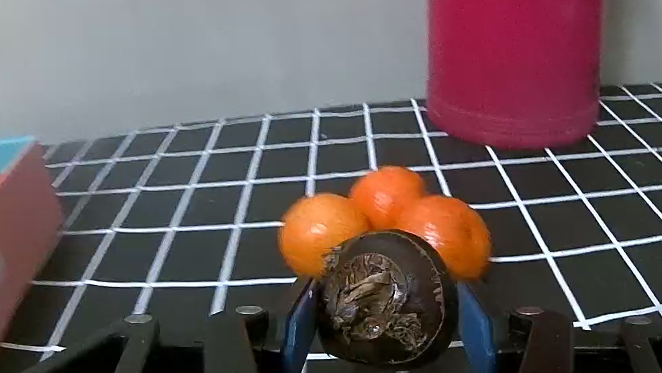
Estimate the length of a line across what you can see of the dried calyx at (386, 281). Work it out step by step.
Actual span ≈ 3.7 cm
Opposite edges: (386, 230), (386, 367)
Span in the image = 367 − 230 = 137 px
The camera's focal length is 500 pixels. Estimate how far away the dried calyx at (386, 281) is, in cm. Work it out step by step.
Distance from the camera = focal length × actual span / span in the image = 500 × 3.7 / 137 = 13.5 cm
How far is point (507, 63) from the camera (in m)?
0.307
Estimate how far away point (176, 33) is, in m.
0.393
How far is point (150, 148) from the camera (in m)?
0.355
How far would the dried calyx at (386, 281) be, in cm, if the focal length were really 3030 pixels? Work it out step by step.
Distance from the camera = focal length × actual span / span in the image = 3030 × 3.7 / 137 = 81.8 cm
